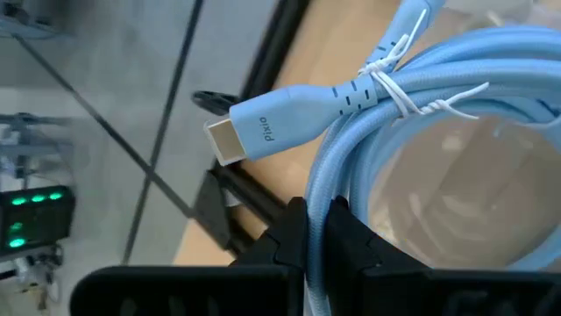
The distance from the blue coil located at (438,96) to point (65,96) is 3.209 m.
In this image, the depth of point (248,40) is roughly 1.360 m.
Depth-wise, point (65,96) exceeds point (312,39) by 2.282 m.
Measured from the camera, the farther of the blue coil located at (438,96) and point (467,226) is point (467,226).
Point (257,27) is at a depth of 1.325 m.
Of point (62,257) and point (543,116), the shallower in depth is point (543,116).
